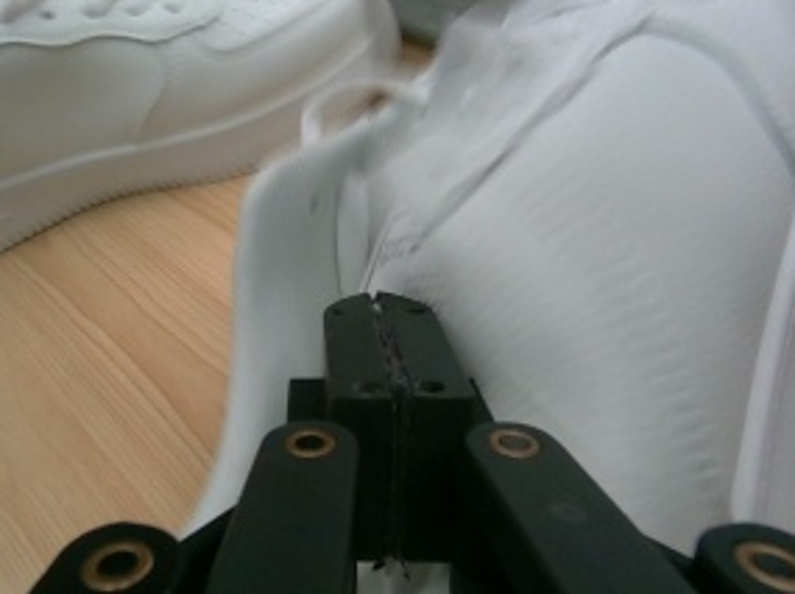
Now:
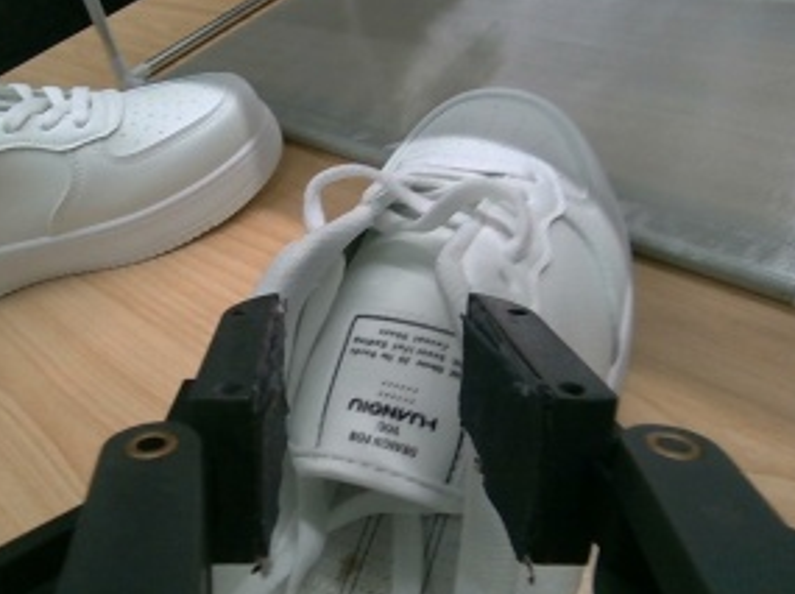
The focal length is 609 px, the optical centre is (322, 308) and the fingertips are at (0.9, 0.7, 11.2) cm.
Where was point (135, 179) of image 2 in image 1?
[237, 78]
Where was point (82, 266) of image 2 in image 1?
[169, 179]
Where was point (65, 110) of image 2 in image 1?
out of view
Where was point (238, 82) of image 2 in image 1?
out of view
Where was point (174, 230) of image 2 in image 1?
[276, 140]
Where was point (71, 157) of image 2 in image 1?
[163, 50]
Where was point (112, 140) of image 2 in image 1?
[212, 30]
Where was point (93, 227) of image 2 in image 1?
[187, 134]
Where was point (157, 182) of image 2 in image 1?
[262, 82]
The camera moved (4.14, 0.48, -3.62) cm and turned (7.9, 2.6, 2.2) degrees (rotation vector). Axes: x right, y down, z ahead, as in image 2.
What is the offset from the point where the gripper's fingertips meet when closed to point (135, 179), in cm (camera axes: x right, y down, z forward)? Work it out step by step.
Match in image 1: (237, 78)
Lens distortion: small
With the camera's turn undone = (237, 78) rotated by (-7.9, -2.6, -2.2) degrees = (206, 172)
Disparity in x = 206 - 135 = 71 px
Pixels from centre = 206 - 322 = -116 px
Depth = (focal length · move right - pixels from centre · move ahead) / disparity = (609 · 4.14 - (-116) · (-3.62)) / 71 = (2521.26 - 419.92) / 71 = 2101.34 / 71 = 29.6 cm
Right of the camera = (x - centre x) · depth / focal length = (135 - 322) · 29.6 / 609 = -9.1 cm
Down from the camera = (y - centre y) · depth / focal length = (179 - 308) · 29.6 / 609 = -6.3 cm
From the fingertips = (right, down, depth) - fingertips = (-9.1, -6.3, 29.6) - (0.9, 0.7, 11.2) = (-10.0, -7.0, 18.4) cm
Between the fingers? no
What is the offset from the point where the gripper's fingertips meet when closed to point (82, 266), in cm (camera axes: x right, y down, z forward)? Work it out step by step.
Match in image 1: (169, 179)
Lens distortion: small
With the camera's turn undone = (169, 179) rotated by (-7.9, -2.6, -2.2) degrees = (139, 270)
Disparity in x = 139 - 82 = 57 px
Pixels from centre = 139 - 322 = -183 px
Depth = (focal length · move right - pixels from centre · move ahead) / disparity = (609 · 4.14 - (-183) · (-3.62)) / 57 = (2521.26 - 662.46) / 57 = 1858.8 / 57 = 32.6 cm
Right of the camera = (x - centre x) · depth / focal length = (82 - 322) · 32.6 / 609 = -12.8 cm
Down from the camera = (y - centre y) · depth / focal length = (266 - 308) · 32.6 / 609 = -2.2 cm
From the fingertips = (right, down, depth) - fingertips = (-12.8, -2.2, 32.6) - (0.9, 0.7, 11.2) = (-13.7, -2.9, 21.4) cm
Between the fingers? no
